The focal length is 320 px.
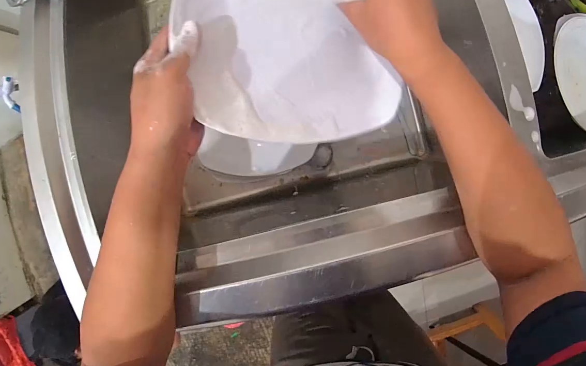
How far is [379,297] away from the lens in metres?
0.709

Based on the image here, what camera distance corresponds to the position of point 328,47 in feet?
0.989

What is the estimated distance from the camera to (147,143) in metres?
0.231

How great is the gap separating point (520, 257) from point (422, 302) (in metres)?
1.263

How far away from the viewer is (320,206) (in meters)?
0.554

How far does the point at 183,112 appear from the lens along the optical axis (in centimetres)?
23.7

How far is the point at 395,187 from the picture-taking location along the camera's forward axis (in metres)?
0.569

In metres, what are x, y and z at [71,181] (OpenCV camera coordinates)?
(-0.266, -0.008, 0.316)

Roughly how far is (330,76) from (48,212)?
359mm

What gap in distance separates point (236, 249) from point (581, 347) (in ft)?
1.111

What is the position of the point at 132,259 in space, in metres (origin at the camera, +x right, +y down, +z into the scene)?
(-0.133, 0.060, 0.233)

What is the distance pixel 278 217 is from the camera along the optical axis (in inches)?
21.67

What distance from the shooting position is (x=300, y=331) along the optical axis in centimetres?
59.5

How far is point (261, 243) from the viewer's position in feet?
1.040

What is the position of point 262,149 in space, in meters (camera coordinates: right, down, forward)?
(-0.055, -0.060, 0.566)
